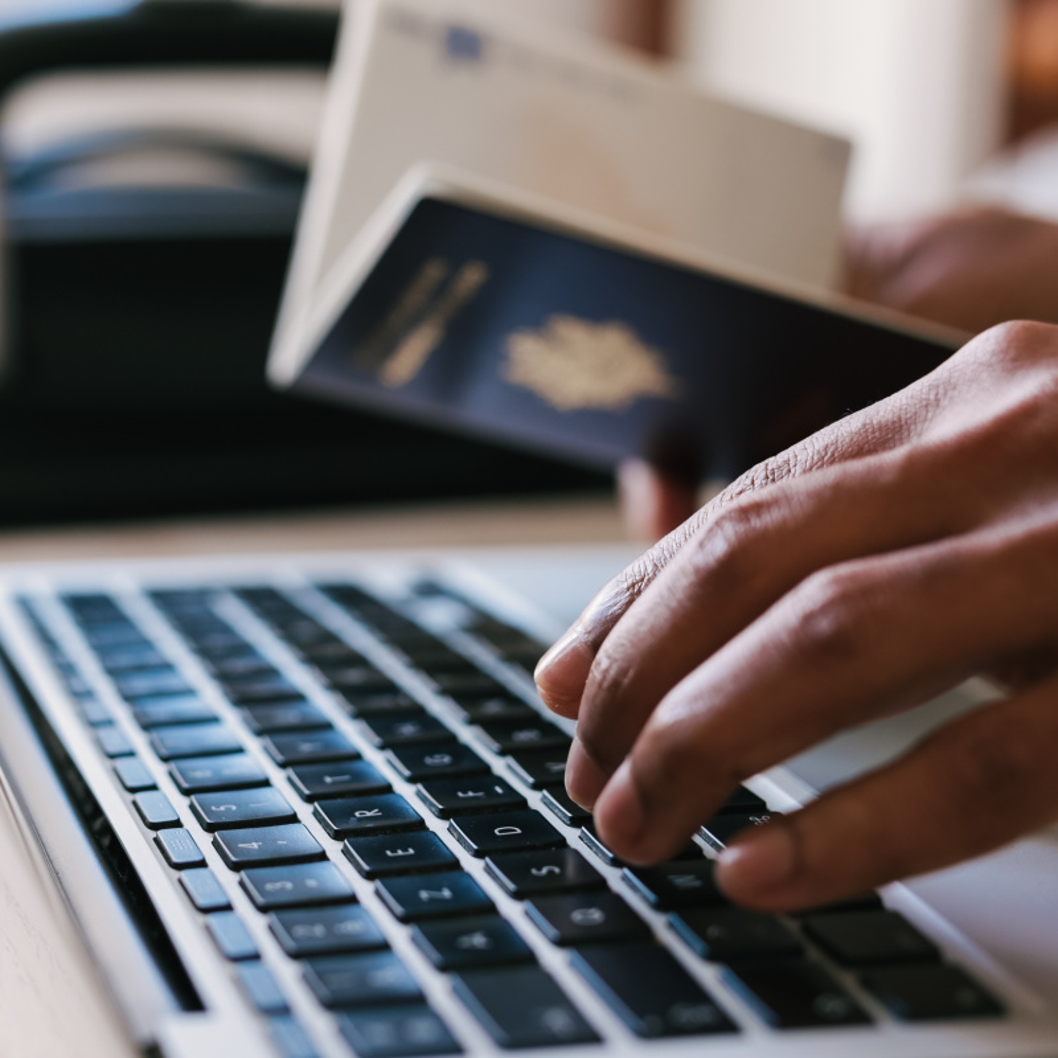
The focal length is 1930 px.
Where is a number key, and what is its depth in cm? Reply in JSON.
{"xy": [241, 808], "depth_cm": 27.2}
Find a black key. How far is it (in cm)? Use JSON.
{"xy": [651, 991], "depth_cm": 21.9}
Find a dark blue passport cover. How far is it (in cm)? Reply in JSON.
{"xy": [598, 347], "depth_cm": 36.9}
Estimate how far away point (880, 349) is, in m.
0.333
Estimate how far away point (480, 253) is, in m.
0.328
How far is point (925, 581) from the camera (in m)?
0.220
